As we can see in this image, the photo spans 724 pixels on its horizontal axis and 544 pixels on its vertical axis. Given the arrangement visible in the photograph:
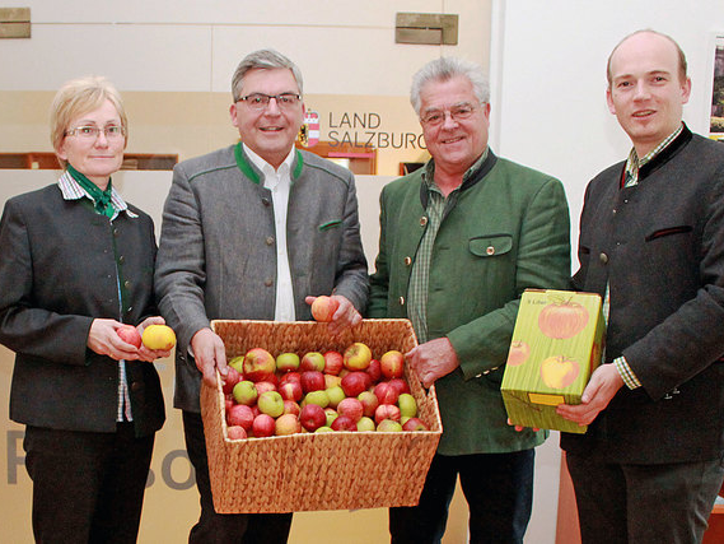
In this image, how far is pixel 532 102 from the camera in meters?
2.71

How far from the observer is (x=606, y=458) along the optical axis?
1.59 meters

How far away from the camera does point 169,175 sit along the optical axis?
2906 millimetres

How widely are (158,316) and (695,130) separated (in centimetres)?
226

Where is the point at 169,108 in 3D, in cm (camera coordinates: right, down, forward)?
(-84, -71, 289)

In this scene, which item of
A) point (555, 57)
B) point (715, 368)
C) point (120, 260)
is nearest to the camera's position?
point (715, 368)

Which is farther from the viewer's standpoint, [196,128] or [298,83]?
[196,128]

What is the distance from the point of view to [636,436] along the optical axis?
153 cm

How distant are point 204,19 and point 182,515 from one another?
2198mm

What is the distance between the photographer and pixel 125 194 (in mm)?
2911

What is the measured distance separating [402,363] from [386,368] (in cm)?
5

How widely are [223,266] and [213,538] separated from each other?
2.54 feet

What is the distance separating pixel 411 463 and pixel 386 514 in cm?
161

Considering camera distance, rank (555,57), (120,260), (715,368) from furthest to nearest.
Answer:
(555,57) > (120,260) > (715,368)

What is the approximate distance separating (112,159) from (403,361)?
1.02 m

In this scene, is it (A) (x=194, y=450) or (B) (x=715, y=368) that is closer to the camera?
(B) (x=715, y=368)

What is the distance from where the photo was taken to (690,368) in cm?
143

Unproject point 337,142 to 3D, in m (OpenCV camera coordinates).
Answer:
(-0.11, -0.58, 2.91)

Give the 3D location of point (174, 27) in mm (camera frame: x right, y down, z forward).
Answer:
(-808, -1056, 2856)

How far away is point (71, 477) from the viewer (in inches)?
71.2

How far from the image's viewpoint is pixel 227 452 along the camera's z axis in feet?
4.79

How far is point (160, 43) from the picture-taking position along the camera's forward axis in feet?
9.40

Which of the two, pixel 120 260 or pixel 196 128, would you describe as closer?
pixel 120 260
